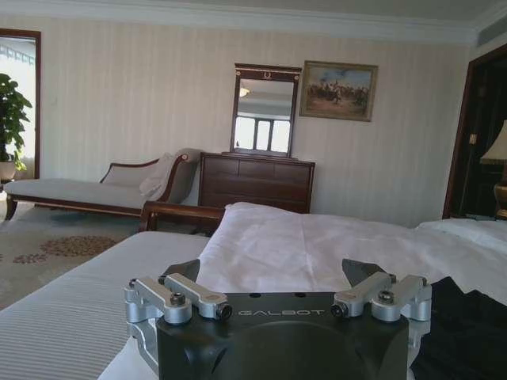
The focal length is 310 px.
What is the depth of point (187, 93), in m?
3.50
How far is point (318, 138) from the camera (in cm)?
347.7
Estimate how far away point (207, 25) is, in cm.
340.2
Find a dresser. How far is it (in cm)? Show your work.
Location: (233, 177)
Edges: (200, 178), (311, 185)
Size in pixels = sqrt((311 - 200)^2 + (185 - 178)^2) = 111 px
Real size: about 109.6 cm
Depth = focal length * real size / size in pixels = 310 * 109.6 / 111 = 306.1 cm
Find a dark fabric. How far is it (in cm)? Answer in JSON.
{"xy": [463, 347], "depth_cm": 45.0}
